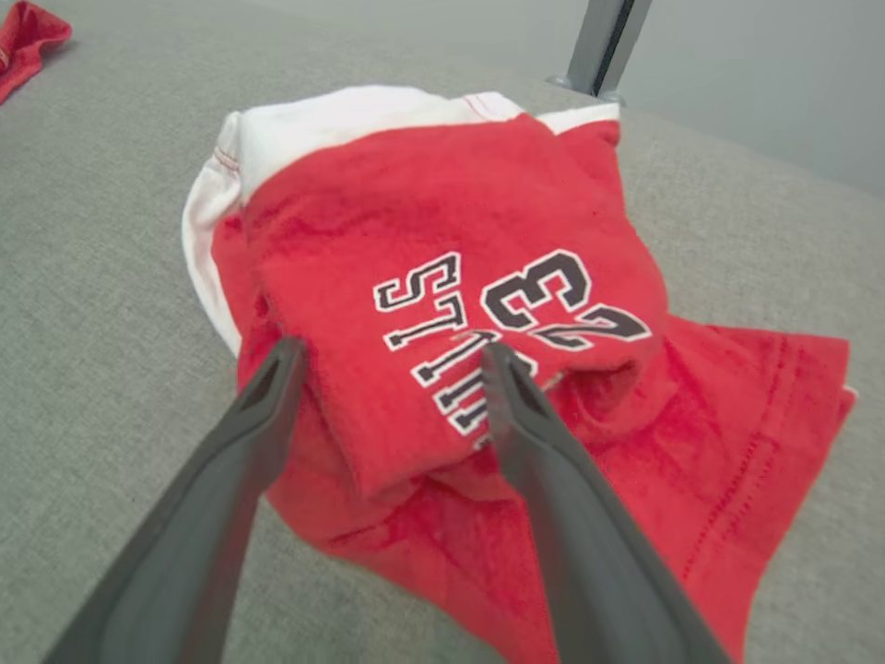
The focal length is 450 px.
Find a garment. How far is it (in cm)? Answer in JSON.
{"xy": [456, 204], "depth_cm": 12.4}
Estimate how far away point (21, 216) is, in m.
0.20
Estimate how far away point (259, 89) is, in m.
0.27
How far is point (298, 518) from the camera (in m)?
0.12
